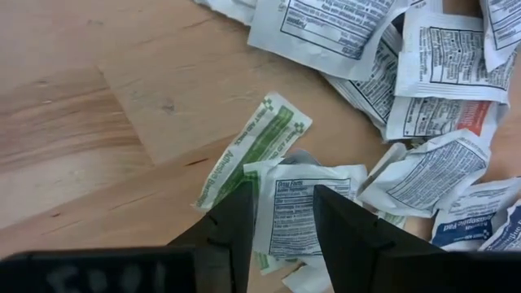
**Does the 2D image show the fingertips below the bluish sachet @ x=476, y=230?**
No.

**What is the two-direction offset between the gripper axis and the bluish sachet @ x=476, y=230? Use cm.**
Shift 10.9 cm to the right and 3.7 cm down.

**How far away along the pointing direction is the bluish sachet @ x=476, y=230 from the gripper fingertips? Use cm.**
Roughly 2.5 cm ahead of the tips.

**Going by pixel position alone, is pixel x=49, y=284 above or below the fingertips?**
In the frame, pixel x=49, y=284 is below the fingertips.

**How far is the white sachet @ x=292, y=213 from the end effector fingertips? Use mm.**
Close to 14 mm.

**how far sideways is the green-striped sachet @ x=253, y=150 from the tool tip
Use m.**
It's 0.014 m to the left.

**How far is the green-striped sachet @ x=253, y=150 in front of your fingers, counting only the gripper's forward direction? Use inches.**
I'd say 0.3 in.

